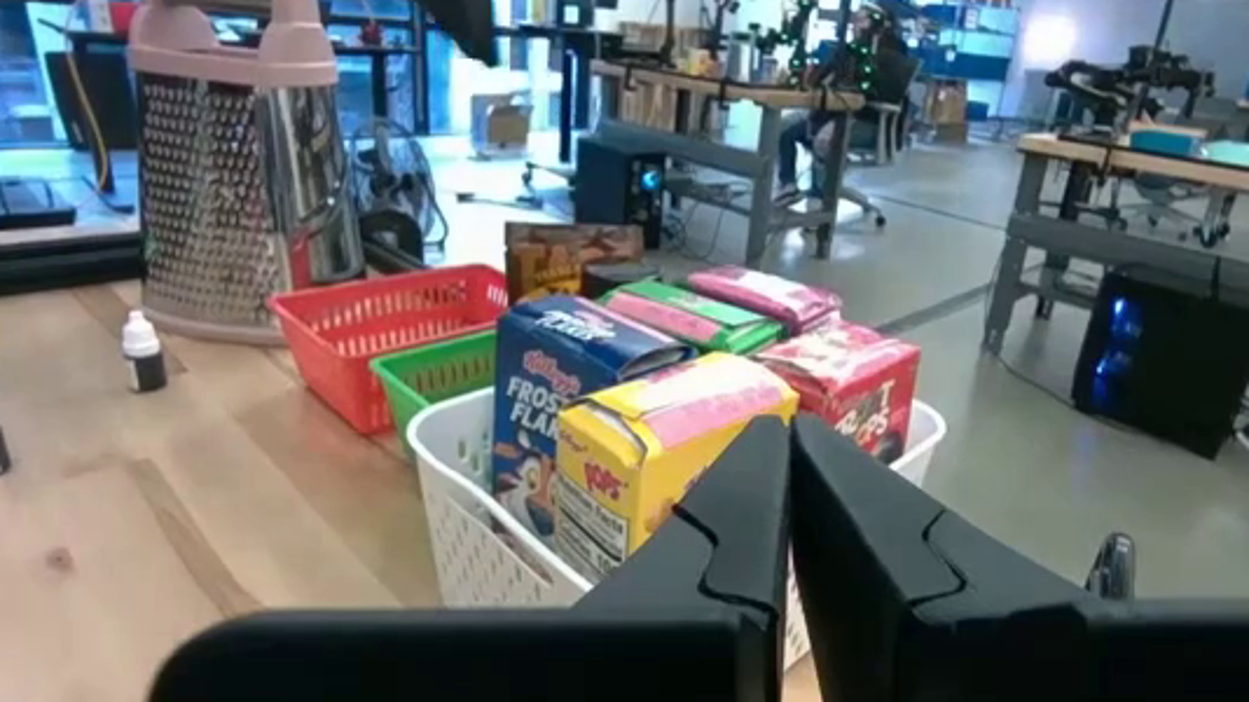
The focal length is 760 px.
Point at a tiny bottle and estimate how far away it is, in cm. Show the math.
Location: (139, 338)
Endpoints: (133, 312), (151, 389)
Apparent size = sqrt((151 - 133)**2 + (389 - 312)**2) = 79 px
Real size ~ 4.7 cm
Distance = focal length * real size / apparent size = 760 * 4.7 / 79 = 45.2 cm
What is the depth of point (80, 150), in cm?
341.2
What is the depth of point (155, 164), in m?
0.520
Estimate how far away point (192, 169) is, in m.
0.513
